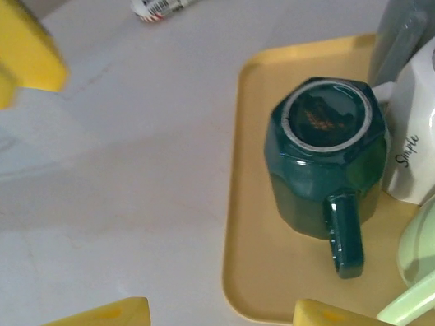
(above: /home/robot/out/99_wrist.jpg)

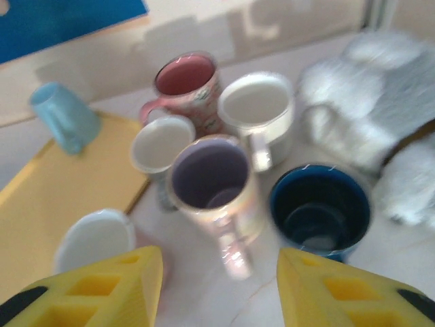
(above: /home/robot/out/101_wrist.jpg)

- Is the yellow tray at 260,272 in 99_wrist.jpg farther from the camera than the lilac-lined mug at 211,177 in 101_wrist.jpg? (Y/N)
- N
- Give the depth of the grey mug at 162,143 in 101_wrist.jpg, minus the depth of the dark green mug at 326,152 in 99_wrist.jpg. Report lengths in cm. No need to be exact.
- 16 centimeters
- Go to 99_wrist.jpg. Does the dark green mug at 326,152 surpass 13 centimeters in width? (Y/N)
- N
